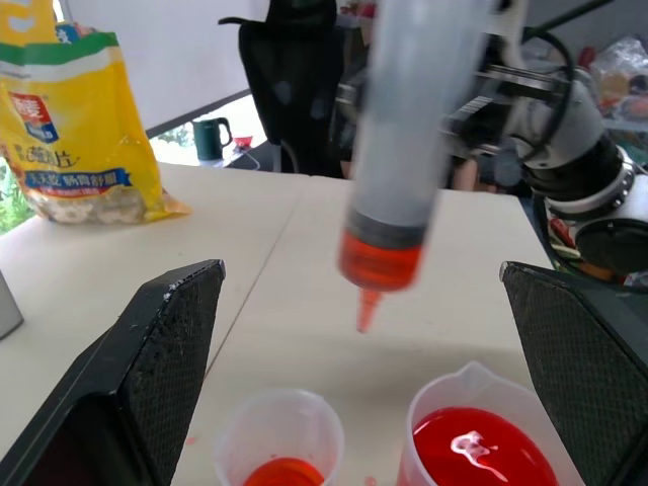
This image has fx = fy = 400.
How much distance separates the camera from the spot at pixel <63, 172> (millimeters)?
526

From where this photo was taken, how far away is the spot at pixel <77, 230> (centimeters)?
57.0

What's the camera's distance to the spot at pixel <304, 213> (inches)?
24.6

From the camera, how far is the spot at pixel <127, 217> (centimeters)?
58.3

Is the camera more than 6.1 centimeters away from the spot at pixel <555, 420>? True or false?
True

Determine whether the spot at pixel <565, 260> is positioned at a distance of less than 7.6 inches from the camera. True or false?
False

